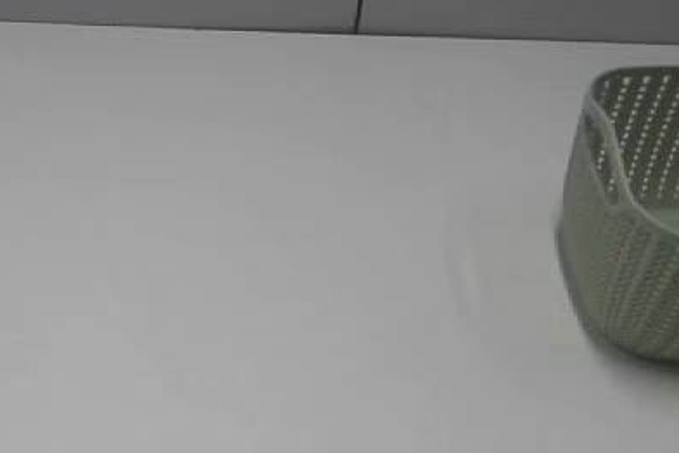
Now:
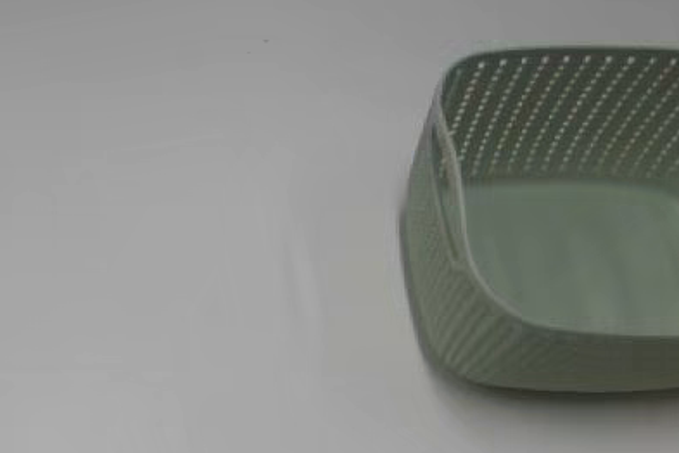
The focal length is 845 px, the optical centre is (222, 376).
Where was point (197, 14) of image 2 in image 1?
[374, 102]
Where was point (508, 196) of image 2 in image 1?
[661, 222]
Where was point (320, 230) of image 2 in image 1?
[483, 243]
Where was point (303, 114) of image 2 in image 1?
[465, 166]
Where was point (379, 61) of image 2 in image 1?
[532, 135]
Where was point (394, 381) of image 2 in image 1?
[558, 354]
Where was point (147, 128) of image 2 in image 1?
[331, 169]
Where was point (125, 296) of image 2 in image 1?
[308, 276]
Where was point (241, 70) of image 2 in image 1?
[410, 136]
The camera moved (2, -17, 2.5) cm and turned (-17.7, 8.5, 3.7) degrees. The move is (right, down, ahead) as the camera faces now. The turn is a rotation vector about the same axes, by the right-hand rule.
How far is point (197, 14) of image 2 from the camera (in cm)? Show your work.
In image 1: (374, 102)
Lens distortion: small
With the camera's turn undone = (374, 102) rotated by (17.7, -8.5, -3.7) degrees = (231, -230)
Disparity in y = -230 - 14 = -244 px
Pixels from centre = -230 - 376 = -606 px
Depth = (focal length · move down - pixels from centre · move ahead) / disparity = (845 · (-17) - (-606) · 2.5) / (-244) = (-14365 - (-1515)) / (-244) = -12850 / (-244) = 52.7 cm
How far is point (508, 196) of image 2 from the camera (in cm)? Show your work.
In image 1: (661, 222)
Lens distortion: small
With the camera's turn undone = (661, 222) rotated by (17.7, -8.5, -3.7) degrees = (531, -80)
Disparity in y = -80 - 196 = -276 px
Pixels from centre = -80 - 376 = -456 px
Depth = (focal length · move down - pixels from centre · move ahead) / disparity = (845 · (-17) - (-456) · 2.5) / (-276) = (-14365 - (-1140)) / (-276) = -13225 / (-276) = 47.9 cm
